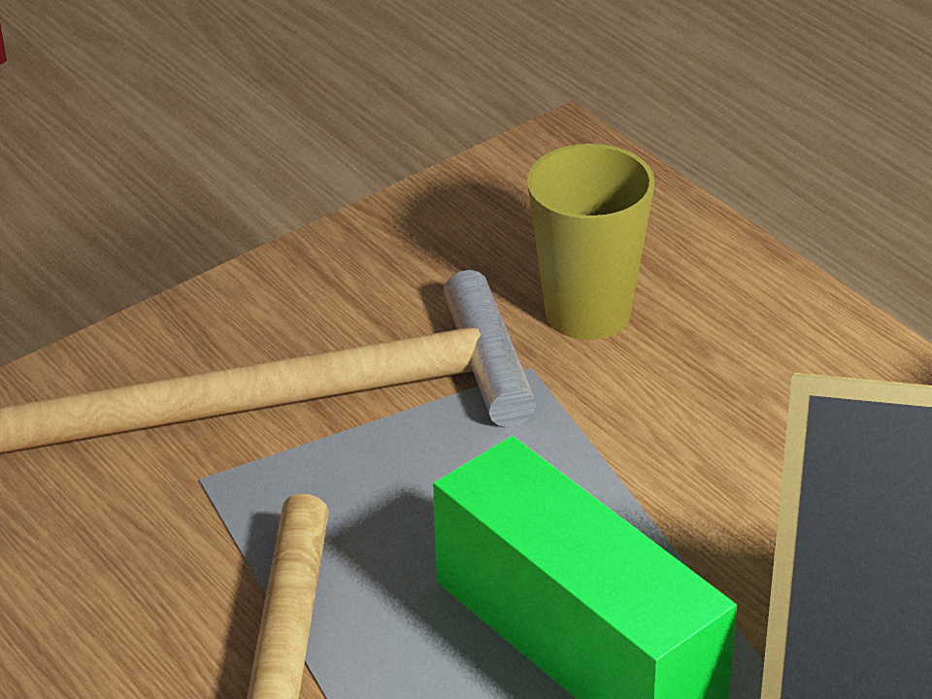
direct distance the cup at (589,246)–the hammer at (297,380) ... 0.18 m.
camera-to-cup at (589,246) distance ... 1.28 m.
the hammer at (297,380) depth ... 1.28 m.
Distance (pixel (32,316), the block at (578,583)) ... 1.40 m.
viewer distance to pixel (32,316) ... 2.38 m.
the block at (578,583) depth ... 1.08 m.
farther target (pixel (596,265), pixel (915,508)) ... Pixel (596,265).
